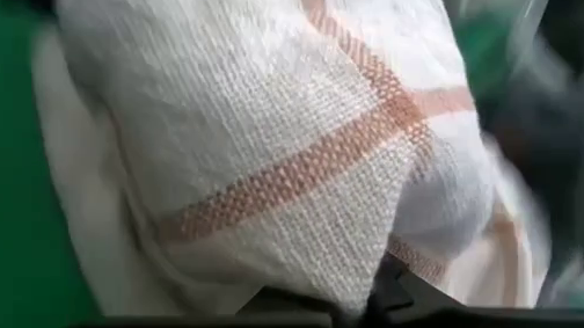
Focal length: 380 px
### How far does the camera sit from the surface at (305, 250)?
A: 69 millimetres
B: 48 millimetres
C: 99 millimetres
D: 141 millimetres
A

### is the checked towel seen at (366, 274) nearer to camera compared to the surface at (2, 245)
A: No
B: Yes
B

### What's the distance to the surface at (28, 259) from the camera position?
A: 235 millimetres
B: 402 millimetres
A

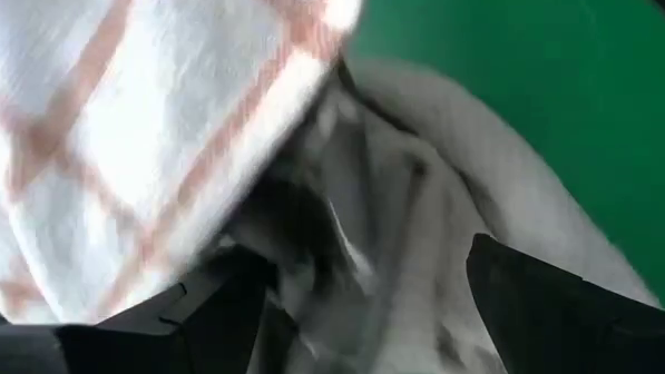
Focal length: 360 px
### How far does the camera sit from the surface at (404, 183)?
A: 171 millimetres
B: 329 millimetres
A

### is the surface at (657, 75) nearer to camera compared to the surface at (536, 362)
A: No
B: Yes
A

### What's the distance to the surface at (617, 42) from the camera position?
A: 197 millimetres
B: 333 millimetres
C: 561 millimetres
A

